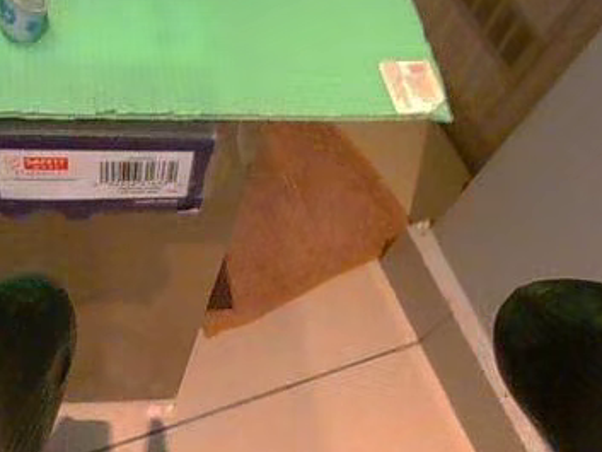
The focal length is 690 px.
> Does the spot at x=7, y=297 appear deeper in the image than the spot at x=207, y=408?
Nope.
> So which is further, the spot at x=24, y=87 or the spot at x=278, y=350? Tell me briefly.
I'd go with the spot at x=278, y=350.
> Along the viewing direction, how far away is the spot at x=227, y=316? Tell me briefly.
I'd estimate 807 millimetres.
> what is distance of the spot at x=272, y=33 to the camera
Tell me briefly.
Maybe 286 millimetres.
> I'd like the distance from the camera to the spot at x=478, y=422. Tell me briefly.
The spot at x=478, y=422 sits about 794 millimetres away.
> Distance between the spot at x=278, y=350 and the spot at x=478, y=422 please
Tell me briefly.
239 millimetres or so.
> how far away is the spot at x=7, y=297 from the spot at x=227, y=316
Tell me briefly.
It comes to 730 millimetres.
